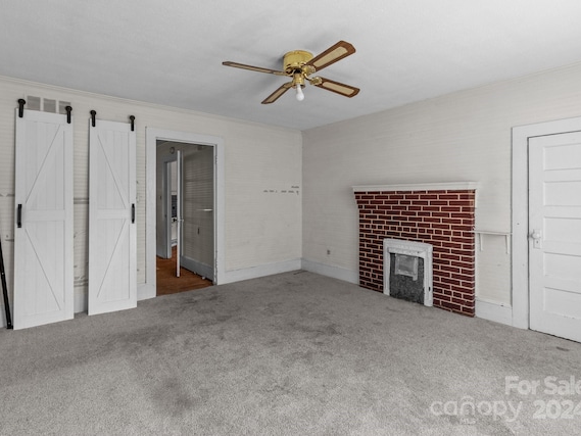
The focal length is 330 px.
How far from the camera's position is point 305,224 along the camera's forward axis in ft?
19.6

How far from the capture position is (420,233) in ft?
13.8

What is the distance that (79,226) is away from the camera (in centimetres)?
376

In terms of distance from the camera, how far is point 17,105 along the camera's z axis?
338 cm

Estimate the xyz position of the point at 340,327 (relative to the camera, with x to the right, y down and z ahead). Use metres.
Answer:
(0.51, 1.12, 3.34)

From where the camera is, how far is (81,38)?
98.7 inches

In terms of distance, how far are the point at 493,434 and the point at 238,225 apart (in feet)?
13.4

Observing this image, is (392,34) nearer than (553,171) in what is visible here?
Yes

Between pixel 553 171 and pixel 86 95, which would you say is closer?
pixel 553 171

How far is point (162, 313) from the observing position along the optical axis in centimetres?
370

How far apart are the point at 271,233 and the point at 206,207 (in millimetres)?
1176

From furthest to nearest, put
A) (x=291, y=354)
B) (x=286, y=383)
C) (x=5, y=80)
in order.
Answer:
(x=5, y=80)
(x=291, y=354)
(x=286, y=383)

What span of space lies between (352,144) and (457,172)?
1.68m

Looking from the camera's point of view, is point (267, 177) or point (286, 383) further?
point (267, 177)

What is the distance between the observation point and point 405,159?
14.5ft

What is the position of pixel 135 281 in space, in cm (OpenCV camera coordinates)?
(-191, 78, 396)

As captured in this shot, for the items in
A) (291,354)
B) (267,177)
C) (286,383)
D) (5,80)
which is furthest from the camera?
(267,177)

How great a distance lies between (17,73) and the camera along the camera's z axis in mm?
3174

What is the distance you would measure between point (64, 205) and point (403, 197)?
4.05m

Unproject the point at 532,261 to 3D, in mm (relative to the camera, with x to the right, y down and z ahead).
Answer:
(2438, 444, 3338)

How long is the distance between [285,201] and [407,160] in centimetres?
222

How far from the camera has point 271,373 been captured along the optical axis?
96.5 inches

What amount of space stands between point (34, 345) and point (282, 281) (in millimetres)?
3155
